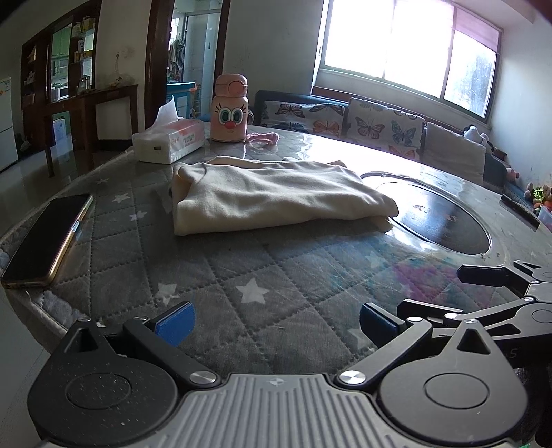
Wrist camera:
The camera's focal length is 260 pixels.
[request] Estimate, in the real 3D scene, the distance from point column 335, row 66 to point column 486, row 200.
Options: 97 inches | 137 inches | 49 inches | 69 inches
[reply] 97 inches
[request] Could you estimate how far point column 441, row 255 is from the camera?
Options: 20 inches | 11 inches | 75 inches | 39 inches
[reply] 11 inches
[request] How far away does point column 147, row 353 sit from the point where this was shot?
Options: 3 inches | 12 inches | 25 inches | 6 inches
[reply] 3 inches
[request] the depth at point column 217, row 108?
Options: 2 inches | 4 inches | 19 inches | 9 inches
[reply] 19 inches
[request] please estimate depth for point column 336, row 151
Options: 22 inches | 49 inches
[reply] 22 inches
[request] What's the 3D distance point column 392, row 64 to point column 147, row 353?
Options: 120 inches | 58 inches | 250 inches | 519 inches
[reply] 120 inches
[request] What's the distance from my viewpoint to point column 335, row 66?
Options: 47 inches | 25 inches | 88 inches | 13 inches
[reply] 88 inches
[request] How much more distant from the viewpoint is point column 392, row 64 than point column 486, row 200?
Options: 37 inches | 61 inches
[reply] 61 inches
